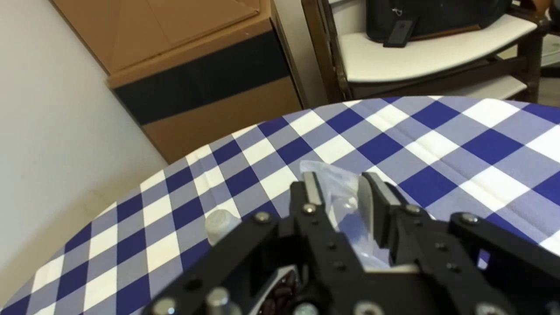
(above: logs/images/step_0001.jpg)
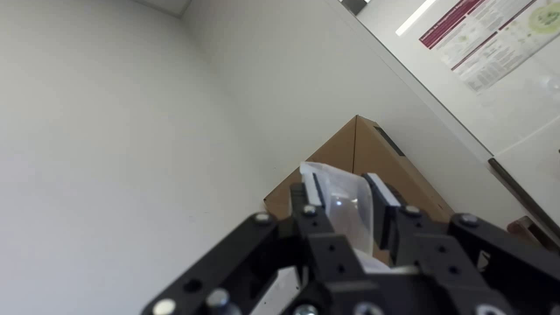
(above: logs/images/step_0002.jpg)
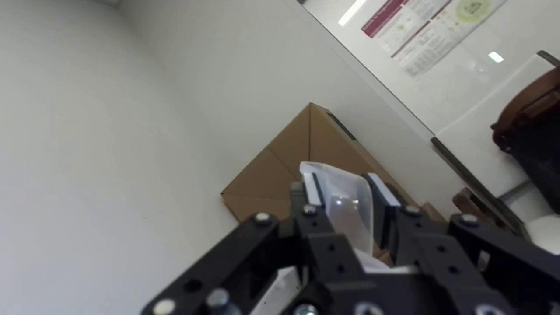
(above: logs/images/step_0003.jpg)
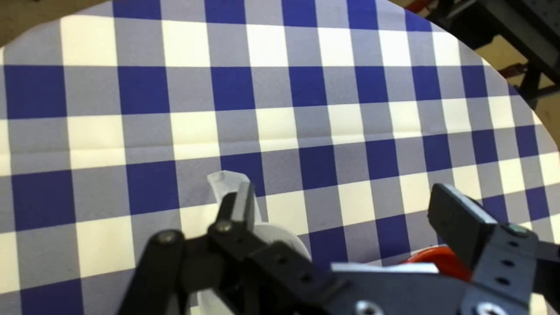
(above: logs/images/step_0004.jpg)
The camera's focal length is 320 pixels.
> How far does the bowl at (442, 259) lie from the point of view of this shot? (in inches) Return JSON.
{"estimate_in": 12.9}
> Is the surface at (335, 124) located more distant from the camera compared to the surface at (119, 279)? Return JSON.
{"estimate": true}
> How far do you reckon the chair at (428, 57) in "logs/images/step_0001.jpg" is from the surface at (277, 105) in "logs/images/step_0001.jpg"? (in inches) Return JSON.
{"estimate_in": 19.0}
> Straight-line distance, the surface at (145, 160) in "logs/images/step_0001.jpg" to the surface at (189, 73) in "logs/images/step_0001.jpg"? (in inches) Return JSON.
{"estimate_in": 13.6}
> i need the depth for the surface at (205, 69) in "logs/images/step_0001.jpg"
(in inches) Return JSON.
{"estimate_in": 39.6}
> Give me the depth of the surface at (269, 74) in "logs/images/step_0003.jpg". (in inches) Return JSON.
{"estimate_in": 53.3}
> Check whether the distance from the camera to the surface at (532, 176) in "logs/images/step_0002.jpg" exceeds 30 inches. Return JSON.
{"estimate": true}
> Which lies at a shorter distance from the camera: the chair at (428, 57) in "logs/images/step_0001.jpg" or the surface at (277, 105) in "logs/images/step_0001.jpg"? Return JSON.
{"estimate": "chair at (428, 57) in \"logs/images/step_0001.jpg\""}
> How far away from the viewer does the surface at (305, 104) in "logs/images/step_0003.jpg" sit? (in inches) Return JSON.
{"estimate_in": 50.6}
